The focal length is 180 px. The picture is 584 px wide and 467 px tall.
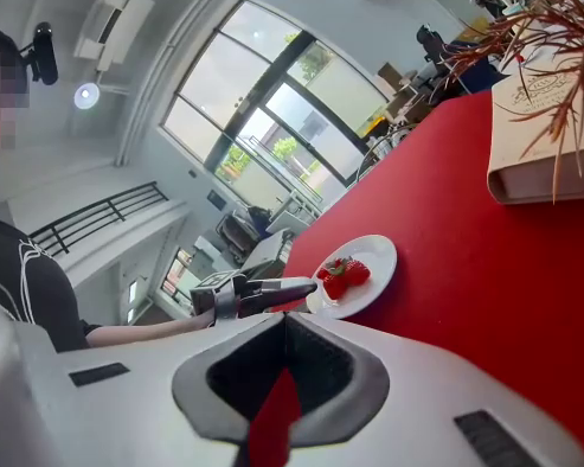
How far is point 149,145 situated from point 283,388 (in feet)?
17.028

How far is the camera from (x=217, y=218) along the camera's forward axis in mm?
3948

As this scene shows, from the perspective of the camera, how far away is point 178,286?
18.167 ft

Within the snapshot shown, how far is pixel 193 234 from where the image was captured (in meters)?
4.258

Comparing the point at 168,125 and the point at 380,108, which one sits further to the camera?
the point at 168,125

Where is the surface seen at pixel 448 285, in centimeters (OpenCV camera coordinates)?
(14.7, 5.0, 13.5)

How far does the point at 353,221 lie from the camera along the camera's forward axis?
40.0 centimetres

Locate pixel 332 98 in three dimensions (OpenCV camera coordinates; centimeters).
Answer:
(75.5, -246.6, 277.4)

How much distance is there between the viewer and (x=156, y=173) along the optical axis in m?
3.642

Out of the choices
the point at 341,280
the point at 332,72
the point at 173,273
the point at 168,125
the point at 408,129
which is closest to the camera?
the point at 341,280

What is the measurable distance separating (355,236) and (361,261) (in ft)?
0.282

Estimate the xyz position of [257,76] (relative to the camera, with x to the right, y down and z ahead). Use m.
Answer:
(-0.651, -3.030, 2.730)

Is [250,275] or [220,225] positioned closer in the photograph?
[250,275]

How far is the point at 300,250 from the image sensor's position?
0.553 meters

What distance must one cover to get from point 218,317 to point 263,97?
383.6 cm

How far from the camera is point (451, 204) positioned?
0.183 meters

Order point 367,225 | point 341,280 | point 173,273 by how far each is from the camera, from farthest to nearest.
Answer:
point 173,273
point 367,225
point 341,280

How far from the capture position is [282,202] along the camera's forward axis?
150.16 inches

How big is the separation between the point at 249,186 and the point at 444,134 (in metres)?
3.834

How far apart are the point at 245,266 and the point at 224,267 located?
3.805 feet

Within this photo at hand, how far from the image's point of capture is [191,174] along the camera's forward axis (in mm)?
3560

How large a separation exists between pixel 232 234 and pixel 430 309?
3.686 metres
